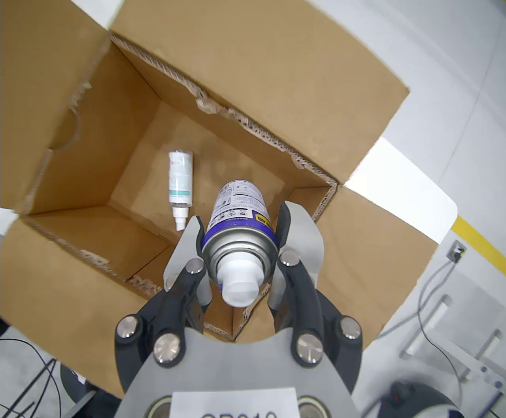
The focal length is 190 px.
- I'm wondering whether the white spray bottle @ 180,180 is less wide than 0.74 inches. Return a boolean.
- false
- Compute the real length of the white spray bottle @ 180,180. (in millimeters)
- roughly 138 millimeters
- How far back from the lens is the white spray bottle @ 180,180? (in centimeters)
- roughly 31.5 centimeters
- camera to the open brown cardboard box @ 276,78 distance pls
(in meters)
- roughly 0.191 meters
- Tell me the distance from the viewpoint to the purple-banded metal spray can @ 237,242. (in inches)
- roughly 3.8 inches
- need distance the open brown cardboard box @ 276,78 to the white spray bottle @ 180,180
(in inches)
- roughly 8.3 inches
